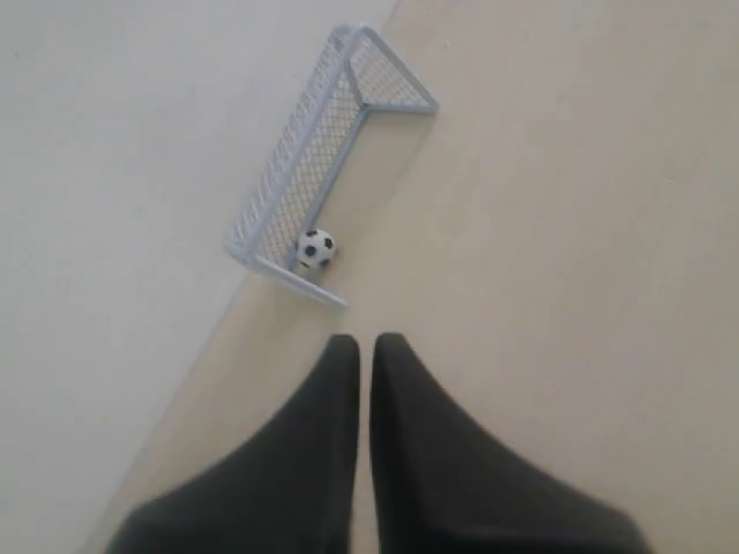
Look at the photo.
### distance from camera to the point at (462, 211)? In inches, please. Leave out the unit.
17.6

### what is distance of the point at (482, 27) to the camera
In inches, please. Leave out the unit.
20.0

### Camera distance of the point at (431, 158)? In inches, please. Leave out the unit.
19.2

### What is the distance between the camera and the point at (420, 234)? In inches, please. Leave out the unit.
18.1

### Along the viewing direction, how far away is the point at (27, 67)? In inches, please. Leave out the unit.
15.2

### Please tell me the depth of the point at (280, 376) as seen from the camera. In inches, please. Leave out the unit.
19.4

